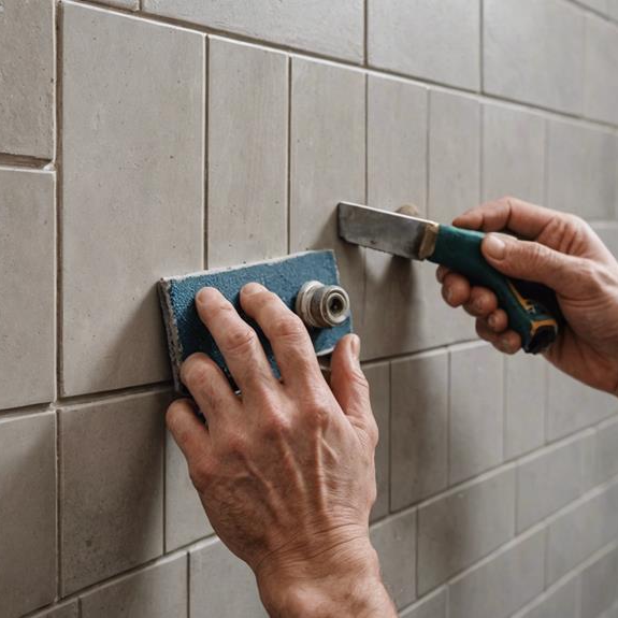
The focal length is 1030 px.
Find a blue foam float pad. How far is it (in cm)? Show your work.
Pixel: (229, 286)
Edge pixels: (166, 325), (336, 279)
Size in the image = sqrt((336 - 166)^2 + (325 - 279)^2) = 176 px
True size ≈ 10.6 cm
Distance from the camera = focal length * true size / size in the image = 1030 * 10.6 / 176 = 62.0 cm
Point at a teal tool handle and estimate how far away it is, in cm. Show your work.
Pixel: (508, 291)
Edge pixels: (439, 231), (557, 336)
Size in the image = sqrt((557 - 439)^2 + (336 - 231)^2) = 158 px
True size ≈ 11.4 cm
Distance from the camera = focal length * true size / size in the image = 1030 * 11.4 / 158 = 74.3 cm
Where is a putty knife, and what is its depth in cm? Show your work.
Pixel: (460, 259)
Edge pixels: (342, 202), (559, 322)
Size in the image = sqrt((559 - 342)^2 + (322 - 202)^2) = 248 px
True size ≈ 17.4 cm
Distance from the camera = focal length * true size / size in the image = 1030 * 17.4 / 248 = 72.3 cm
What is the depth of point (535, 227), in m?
0.806
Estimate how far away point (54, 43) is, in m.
0.542
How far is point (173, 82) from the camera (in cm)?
59.6
